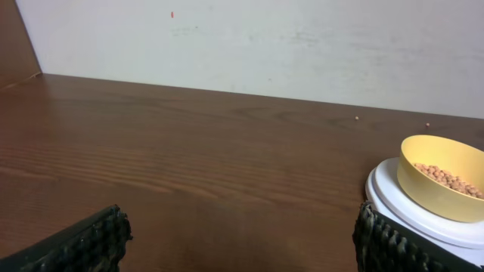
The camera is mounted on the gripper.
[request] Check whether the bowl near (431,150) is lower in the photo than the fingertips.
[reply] No.
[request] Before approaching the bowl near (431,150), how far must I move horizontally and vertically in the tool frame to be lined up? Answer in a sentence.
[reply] Aligning the claw with the bowl near (431,150) in the gripper frame takes 9.9 inches to the right and 3.5 inches down.
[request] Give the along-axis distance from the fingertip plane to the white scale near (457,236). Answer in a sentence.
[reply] It's 4.6 inches.
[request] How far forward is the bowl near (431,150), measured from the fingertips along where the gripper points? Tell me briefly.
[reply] Estimated 8.5 inches.
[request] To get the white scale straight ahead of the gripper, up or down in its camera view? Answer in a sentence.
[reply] It has to go down to point at the white scale.
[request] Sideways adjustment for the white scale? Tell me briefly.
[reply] Maybe 9.0 inches to the right.
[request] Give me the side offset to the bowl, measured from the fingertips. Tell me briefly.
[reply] Around 9.9 inches to the right.
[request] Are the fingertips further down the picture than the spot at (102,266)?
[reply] No.
